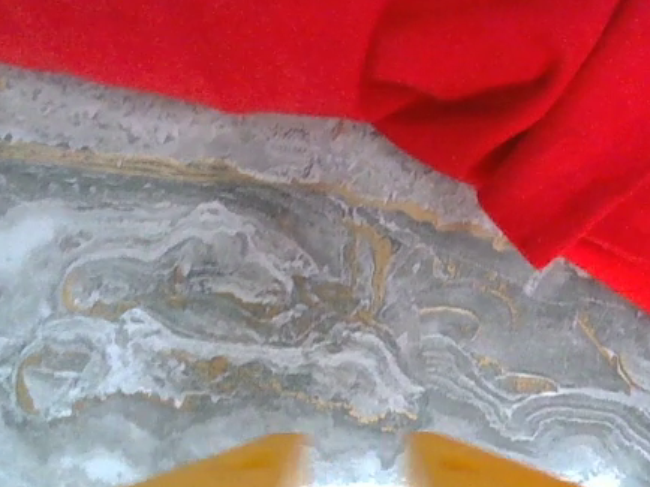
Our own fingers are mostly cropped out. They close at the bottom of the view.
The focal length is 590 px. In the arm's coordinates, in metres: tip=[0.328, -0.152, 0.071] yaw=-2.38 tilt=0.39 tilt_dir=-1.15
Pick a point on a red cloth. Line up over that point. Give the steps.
Red cloth: pixel (593, 51)
Spot straight below the gripper: (325, 367)
Error right in the picture ≈ 0.052 m
Error up in the picture ≈ 0.071 m
Picture right, in the arm's axes = (cos(yaw), sin(yaw)) = (cos(-2.38), sin(-2.38)) = (-0.724, -0.690)
Picture up, in the arm's axes = (-sin(yaw), cos(yaw)) = (0.690, -0.724)
Move = error right · picture right + error up · picture up = 0.052 · (-0.724, -0.690) + 0.071 · (0.690, -0.724) = (0.011, -0.087) m
New position = tip + move = (0.328, -0.152) + (0.011, -0.087) = (0.339, -0.239) m
Distance to move = √(0.011² + (-0.087)²) = 0.088 m
Lined up before the move (within 0.02 m)? 0.088 ≥ 0.02, so no
